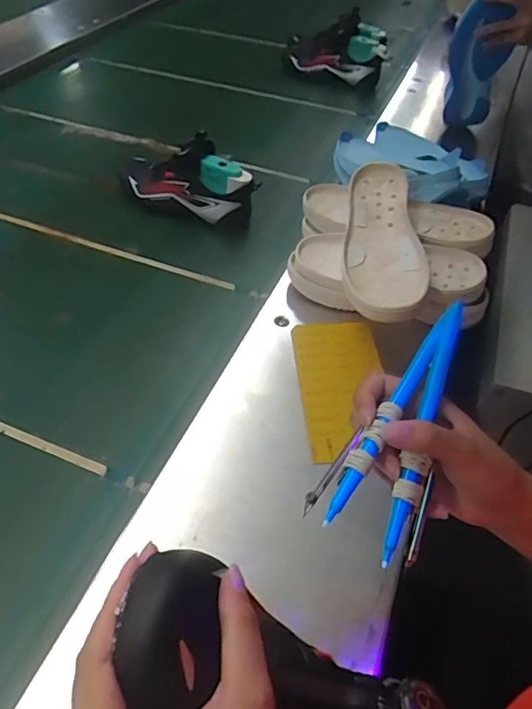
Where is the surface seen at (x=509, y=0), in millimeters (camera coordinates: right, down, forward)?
(358, -521, 764)

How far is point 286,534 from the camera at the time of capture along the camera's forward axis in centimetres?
46.5

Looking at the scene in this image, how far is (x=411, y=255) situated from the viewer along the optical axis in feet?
2.00

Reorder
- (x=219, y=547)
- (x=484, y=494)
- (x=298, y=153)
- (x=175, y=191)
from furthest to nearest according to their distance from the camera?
(x=298, y=153) > (x=175, y=191) > (x=219, y=547) > (x=484, y=494)

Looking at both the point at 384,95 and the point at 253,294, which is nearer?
the point at 253,294

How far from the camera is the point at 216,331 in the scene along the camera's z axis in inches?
27.06

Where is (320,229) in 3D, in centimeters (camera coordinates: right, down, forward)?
(7.2, -16.7, 69.6)

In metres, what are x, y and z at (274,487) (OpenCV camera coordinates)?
(0.008, 0.125, 0.490)

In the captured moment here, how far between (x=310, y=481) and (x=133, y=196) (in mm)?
555

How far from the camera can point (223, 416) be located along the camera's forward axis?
0.56 m

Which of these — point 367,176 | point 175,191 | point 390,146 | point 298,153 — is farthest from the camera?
point 298,153

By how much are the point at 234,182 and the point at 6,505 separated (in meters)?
0.51

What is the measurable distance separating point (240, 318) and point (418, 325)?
0.741 ft

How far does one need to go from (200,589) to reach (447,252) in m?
0.52

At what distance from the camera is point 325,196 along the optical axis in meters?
0.73

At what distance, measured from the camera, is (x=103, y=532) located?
0.50 meters

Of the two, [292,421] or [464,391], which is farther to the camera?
[464,391]

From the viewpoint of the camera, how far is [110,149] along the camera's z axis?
90.4 cm

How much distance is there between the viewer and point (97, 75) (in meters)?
1.21

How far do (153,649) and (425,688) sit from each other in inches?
5.75

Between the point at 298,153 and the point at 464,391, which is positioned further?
the point at 298,153

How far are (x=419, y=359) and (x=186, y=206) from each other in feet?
1.83

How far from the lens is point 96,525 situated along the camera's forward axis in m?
0.51
